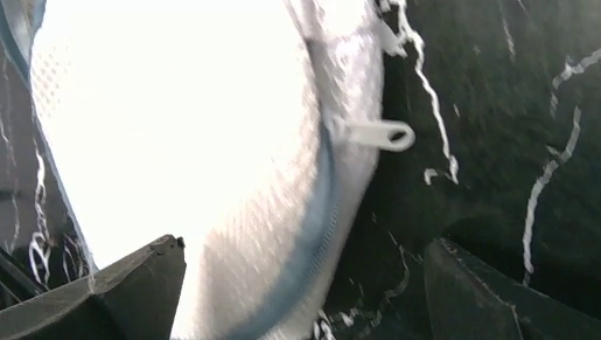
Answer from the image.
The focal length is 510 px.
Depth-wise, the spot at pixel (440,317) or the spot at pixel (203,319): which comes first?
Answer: The spot at pixel (440,317).
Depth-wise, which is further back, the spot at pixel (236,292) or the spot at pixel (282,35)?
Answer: The spot at pixel (236,292).
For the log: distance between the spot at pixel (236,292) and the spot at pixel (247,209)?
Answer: Approx. 1.1 inches.
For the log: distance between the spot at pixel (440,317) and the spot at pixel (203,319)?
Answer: Approx. 3.0 inches.
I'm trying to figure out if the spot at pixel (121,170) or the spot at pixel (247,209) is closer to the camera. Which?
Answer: The spot at pixel (247,209).
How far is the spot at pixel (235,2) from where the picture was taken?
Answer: Approx. 5.4 inches.
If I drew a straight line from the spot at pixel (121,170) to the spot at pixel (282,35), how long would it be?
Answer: Approx. 3.5 inches.
